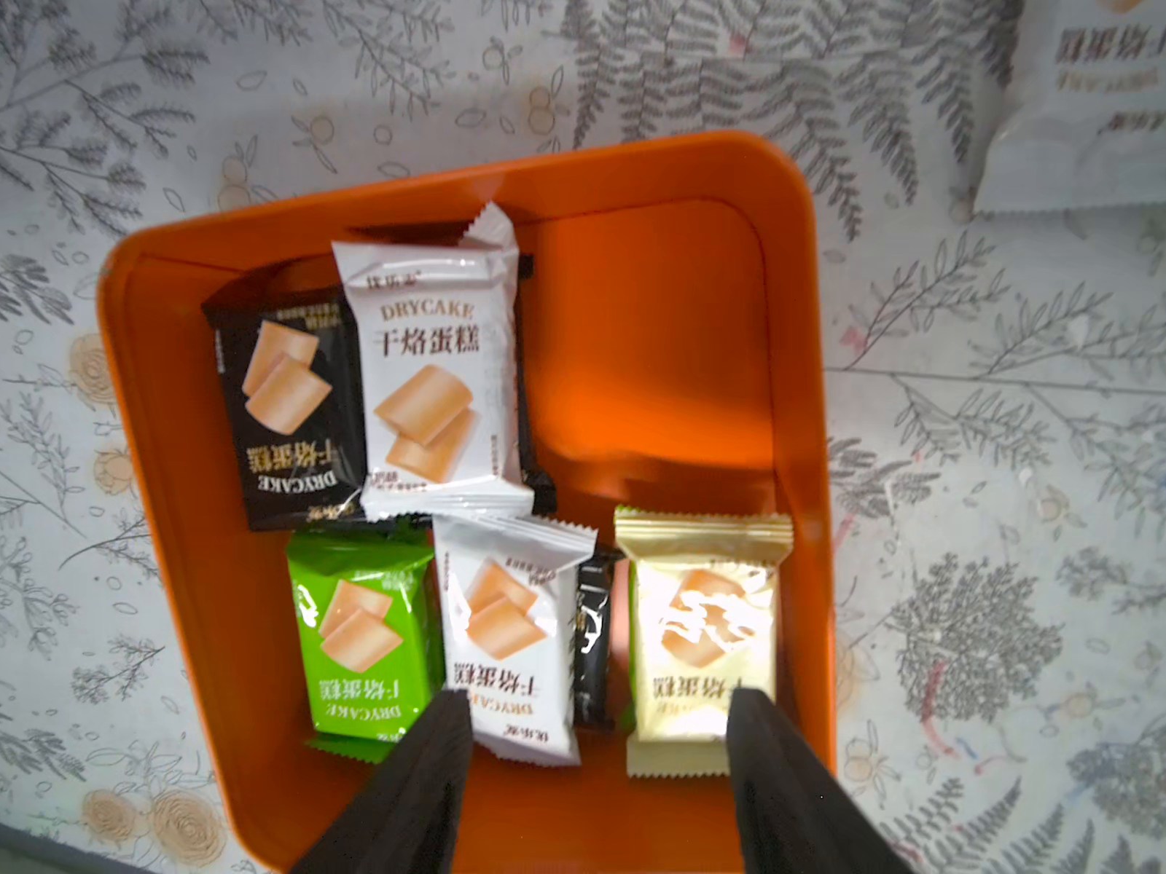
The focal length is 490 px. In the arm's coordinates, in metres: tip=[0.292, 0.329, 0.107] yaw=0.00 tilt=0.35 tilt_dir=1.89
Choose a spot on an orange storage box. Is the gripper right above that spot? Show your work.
Orange storage box: at (663, 325)
Going straight down, the gripper lands at: (623, 577)
Gap right in the picture ≈ 0.011 m
Gap up in the picture ≈ 0.076 m
Picture right, in the arm's axes = (cos(yaw), sin(yaw)) = (cos(0.00), sin(0.00)) = (1.000, 0.000)
Picture up, in the arm's axes = (-sin(yaw), cos(yaw)) = (0.000, 1.000)
Move = gap right × picture right + gap up × picture up = 0.011 × (1.000, 0.000) + 0.076 × (0.000, 1.000) = (0.011, 0.076) m
Target = tip + move = (0.292, 0.329) + (0.011, 0.076) = (0.303, 0.405) m
Distance to move = √(0.011² + 0.076²) = 0.077 m
Lined up (within 0.02 m)? 0.077 ≥ 0.02, so no
